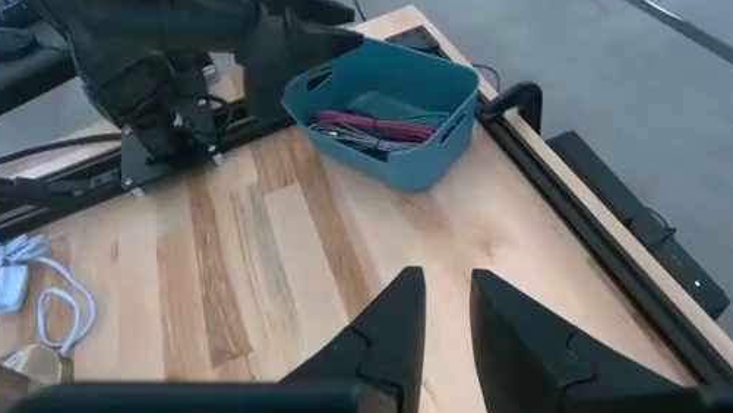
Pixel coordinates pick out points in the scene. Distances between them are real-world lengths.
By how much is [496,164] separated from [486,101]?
0.285ft

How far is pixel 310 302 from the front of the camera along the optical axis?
1.513 feet

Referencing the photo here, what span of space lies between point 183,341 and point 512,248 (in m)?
0.33

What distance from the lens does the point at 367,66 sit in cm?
59.6

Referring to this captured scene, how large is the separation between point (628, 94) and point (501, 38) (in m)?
0.66

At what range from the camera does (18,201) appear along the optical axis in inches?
23.14

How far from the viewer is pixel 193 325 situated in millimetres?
476

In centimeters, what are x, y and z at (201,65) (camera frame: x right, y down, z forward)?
(-24.6, -21.2, 72.8)

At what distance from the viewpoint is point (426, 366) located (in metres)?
0.40

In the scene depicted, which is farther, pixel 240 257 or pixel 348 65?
pixel 348 65

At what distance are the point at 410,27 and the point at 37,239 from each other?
1.845 feet

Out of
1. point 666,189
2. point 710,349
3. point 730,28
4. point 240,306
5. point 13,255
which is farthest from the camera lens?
point 730,28

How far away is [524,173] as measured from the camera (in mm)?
497

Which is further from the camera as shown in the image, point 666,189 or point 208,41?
point 666,189

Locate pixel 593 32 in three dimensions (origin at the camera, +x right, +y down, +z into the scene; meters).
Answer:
(1.023, -0.782, 2.052)

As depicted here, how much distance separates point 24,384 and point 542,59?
2055 mm

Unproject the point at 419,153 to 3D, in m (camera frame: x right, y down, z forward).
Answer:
(0.052, -0.052, 0.458)

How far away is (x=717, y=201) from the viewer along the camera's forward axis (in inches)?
54.43

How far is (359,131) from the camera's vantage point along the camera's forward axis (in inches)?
21.36

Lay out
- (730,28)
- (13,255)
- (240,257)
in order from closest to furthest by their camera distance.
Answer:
1. (240,257)
2. (13,255)
3. (730,28)

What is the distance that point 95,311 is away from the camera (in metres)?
0.51

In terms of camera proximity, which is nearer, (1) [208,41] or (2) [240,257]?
(1) [208,41]

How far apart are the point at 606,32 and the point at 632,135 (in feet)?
2.21
